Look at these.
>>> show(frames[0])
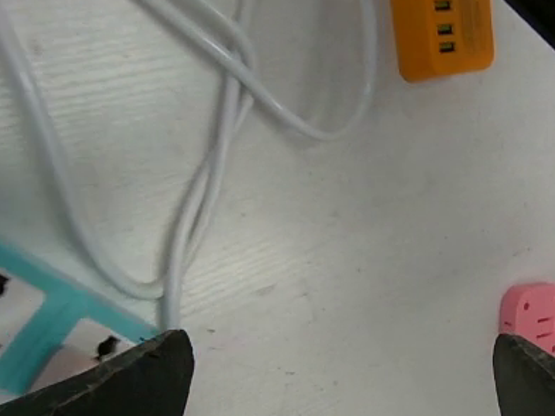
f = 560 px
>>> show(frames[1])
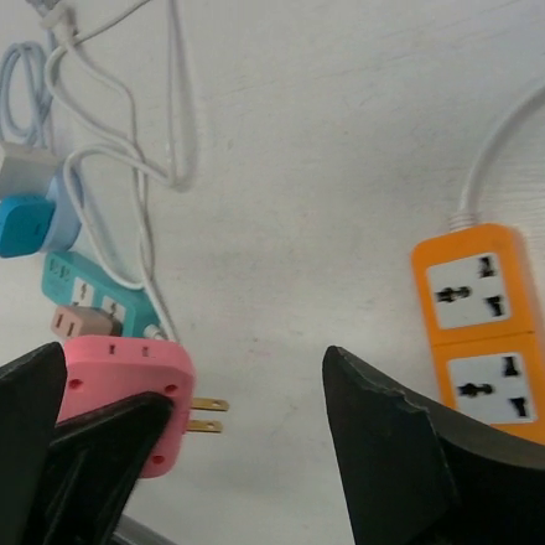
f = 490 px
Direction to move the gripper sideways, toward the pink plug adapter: left.
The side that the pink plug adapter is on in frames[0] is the right.
